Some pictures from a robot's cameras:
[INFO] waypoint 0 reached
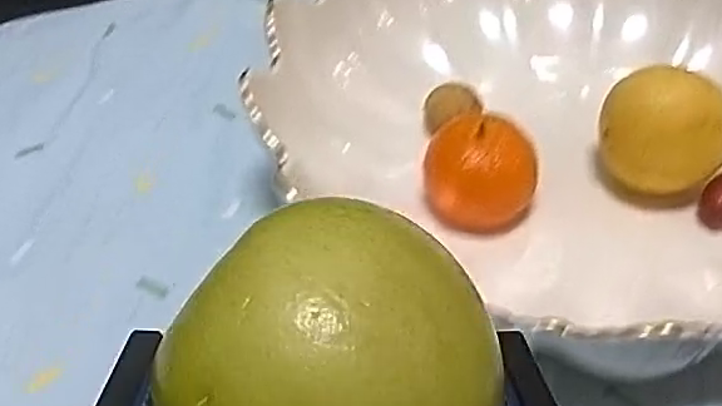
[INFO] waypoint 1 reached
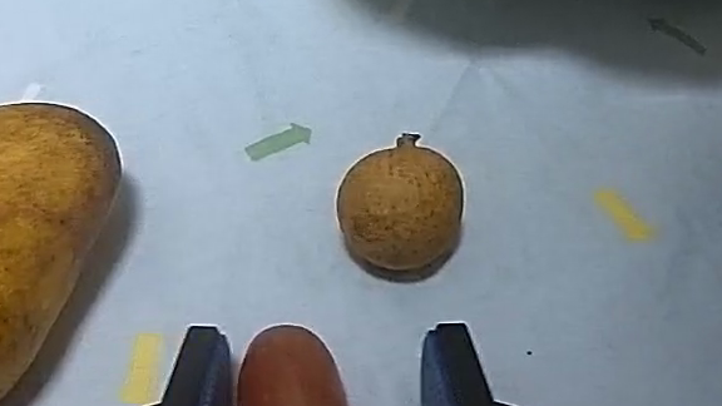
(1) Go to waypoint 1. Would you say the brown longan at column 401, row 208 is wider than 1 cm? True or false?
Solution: true
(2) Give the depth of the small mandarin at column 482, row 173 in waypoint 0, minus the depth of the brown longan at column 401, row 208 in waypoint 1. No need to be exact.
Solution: 16 cm
